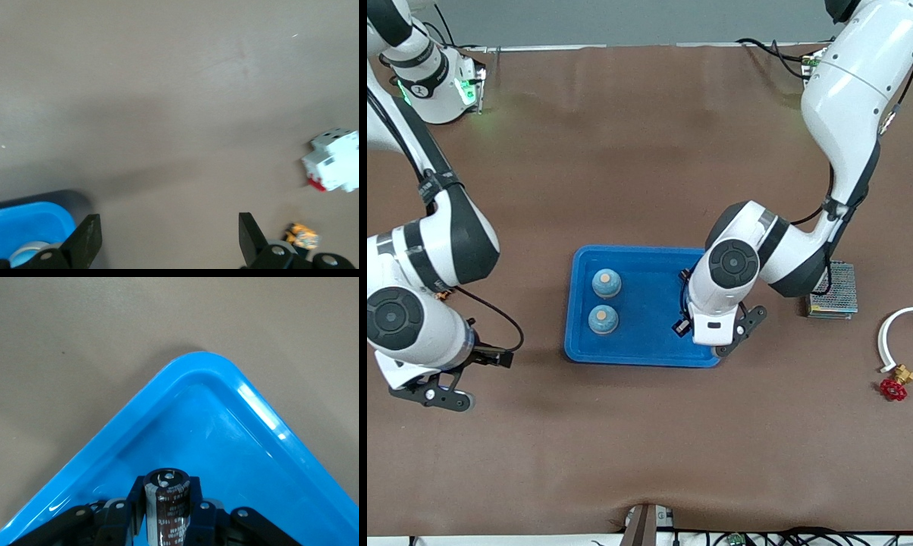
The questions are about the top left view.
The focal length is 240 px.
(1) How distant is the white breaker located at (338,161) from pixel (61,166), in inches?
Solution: 14.4 inches
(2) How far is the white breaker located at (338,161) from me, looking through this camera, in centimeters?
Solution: 29.9 centimeters
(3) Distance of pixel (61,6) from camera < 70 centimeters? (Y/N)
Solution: Y
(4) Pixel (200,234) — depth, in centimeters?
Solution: 34.3 centimeters
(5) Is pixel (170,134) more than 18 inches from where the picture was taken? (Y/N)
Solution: N
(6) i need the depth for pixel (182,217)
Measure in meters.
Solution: 0.337 meters
